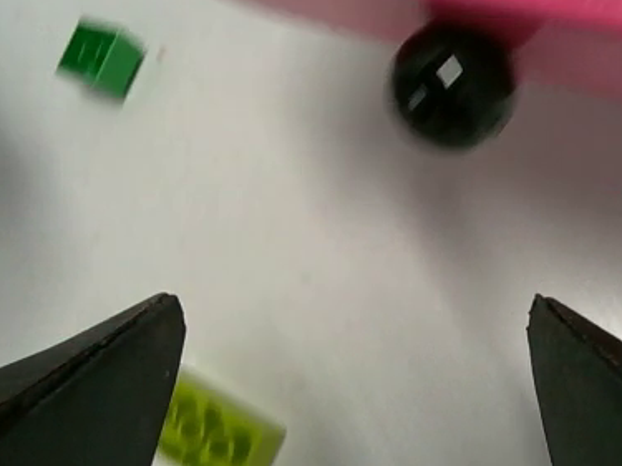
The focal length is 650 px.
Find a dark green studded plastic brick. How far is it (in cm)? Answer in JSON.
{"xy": [103, 57], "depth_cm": 34.4}
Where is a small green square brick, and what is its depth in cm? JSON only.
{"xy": [213, 436], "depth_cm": 27.1}
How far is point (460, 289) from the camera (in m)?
0.27
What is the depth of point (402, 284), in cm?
28.1
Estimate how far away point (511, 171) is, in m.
0.28
